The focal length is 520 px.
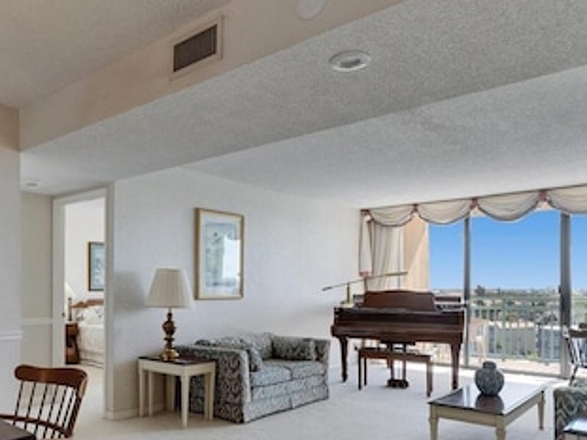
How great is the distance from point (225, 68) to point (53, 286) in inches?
158

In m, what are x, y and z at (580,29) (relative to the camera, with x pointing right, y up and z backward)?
(1.08, 0.72, -2.35)

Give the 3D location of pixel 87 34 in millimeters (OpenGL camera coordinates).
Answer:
(-1102, 972, -2720)

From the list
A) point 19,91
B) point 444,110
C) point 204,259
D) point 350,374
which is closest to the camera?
point 19,91

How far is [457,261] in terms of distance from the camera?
865 cm

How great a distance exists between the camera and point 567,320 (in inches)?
303

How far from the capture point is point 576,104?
4.29 metres

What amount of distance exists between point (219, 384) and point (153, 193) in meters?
2.00

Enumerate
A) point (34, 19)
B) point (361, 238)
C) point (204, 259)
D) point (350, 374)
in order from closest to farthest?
point (34, 19) < point (204, 259) < point (350, 374) < point (361, 238)

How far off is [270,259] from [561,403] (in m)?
4.07

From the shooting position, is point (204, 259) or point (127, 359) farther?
point (204, 259)

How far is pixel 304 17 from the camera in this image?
7.48 feet

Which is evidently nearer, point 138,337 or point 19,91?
point 19,91

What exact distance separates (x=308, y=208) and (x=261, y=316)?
6.37 ft

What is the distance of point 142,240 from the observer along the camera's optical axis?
4.97m

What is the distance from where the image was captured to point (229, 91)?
276 centimetres

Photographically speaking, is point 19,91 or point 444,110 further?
point 444,110

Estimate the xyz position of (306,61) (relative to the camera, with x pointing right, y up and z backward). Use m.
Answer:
(0.03, 0.70, -2.47)

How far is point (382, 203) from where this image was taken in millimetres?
8525

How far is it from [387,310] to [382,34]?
4.60 metres

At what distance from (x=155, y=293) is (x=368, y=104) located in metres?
2.66

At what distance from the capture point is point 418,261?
9029mm

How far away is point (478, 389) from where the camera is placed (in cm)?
434
